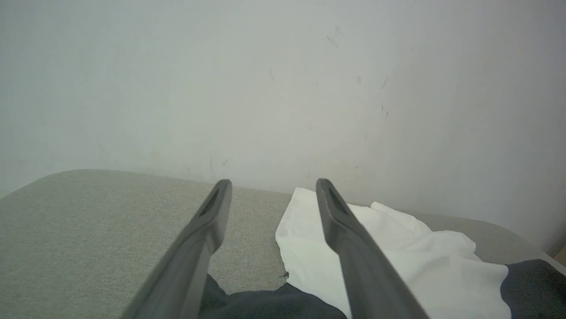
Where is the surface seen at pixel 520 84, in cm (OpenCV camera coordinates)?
(61.6, -18.1, 51.9)

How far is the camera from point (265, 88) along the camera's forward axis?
498 millimetres

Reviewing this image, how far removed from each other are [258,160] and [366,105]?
304mm

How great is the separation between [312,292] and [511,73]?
0.704 metres

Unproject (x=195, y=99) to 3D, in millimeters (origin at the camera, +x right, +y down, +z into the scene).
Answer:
(-199, -127, 501)

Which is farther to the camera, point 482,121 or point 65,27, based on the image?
point 482,121

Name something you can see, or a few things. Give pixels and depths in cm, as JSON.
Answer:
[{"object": "cloth", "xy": [420, 261], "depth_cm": 28.0}]

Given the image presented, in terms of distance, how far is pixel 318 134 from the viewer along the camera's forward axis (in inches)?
21.64

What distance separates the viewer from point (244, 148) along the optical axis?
0.556 metres

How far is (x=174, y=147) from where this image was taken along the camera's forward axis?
54.6 centimetres

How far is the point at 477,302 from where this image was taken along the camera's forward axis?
262 mm

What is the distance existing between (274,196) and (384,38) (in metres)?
0.416

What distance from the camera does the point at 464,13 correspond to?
45.0cm

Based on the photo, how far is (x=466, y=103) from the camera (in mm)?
533

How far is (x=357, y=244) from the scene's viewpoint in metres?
0.068

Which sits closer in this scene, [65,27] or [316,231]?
[316,231]

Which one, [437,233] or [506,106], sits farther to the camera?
[506,106]

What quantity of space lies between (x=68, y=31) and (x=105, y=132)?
8.85 inches
